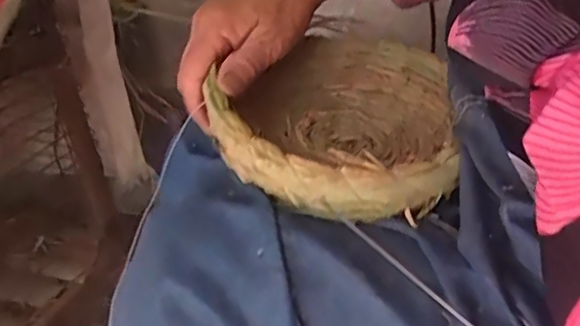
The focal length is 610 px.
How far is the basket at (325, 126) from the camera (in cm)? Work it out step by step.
Endpoints: (209, 128), (452, 128)
Real size ≈ 16.0 cm
Size in pixels = 452 - 209 = 243 px
Depth = focal length · real size / size in pixels = 610 · 16.0 / 243 = 40.2 cm
